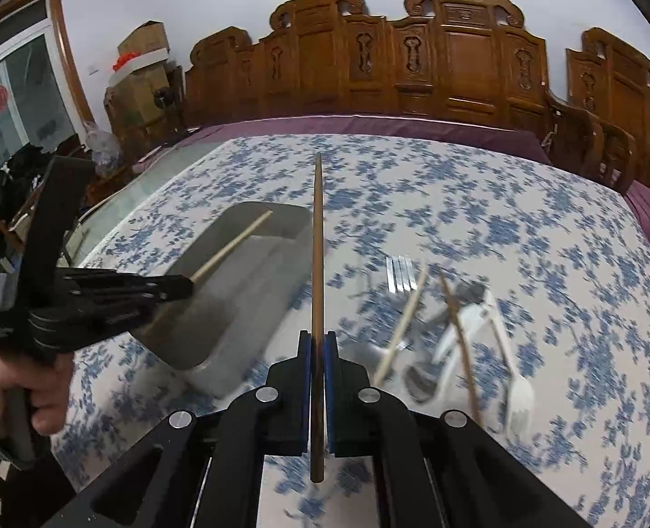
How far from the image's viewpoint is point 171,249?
0.385 m

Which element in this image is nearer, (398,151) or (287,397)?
(287,397)

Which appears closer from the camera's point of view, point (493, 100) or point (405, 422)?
point (405, 422)

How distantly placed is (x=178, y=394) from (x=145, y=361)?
0.068m

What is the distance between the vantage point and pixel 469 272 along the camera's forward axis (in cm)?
26.7

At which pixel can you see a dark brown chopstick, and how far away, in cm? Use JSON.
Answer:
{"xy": [318, 256], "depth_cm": 15.8}

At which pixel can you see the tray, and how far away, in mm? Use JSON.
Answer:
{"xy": [283, 220], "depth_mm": 326}

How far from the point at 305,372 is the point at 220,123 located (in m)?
1.834

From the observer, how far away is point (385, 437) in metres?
0.060

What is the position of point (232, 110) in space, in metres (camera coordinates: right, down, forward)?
(-0.550, -0.937, 1.433)

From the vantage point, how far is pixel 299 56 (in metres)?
1.104

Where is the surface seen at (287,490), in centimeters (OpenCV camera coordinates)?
(-2.6, 16.2, 14.8)

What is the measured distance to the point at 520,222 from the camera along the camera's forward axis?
310 mm

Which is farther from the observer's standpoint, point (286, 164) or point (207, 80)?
point (207, 80)

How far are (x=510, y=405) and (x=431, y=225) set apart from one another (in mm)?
233

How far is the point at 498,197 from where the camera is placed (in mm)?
355

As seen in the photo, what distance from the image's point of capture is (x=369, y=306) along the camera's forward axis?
259 mm

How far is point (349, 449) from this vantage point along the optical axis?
0.065 meters

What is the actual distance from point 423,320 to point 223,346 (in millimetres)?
171
